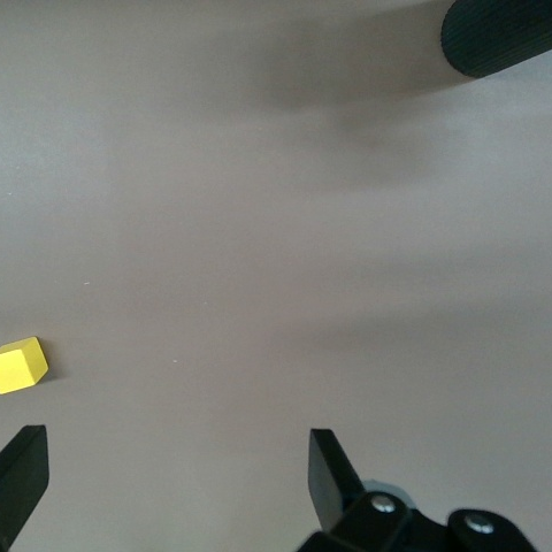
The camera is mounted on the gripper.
the yellow cube at (x=16, y=367) distance along gripper axis	36.4 centimetres.
the yellow cube at (x=16, y=367) left/right of gripper	Left.
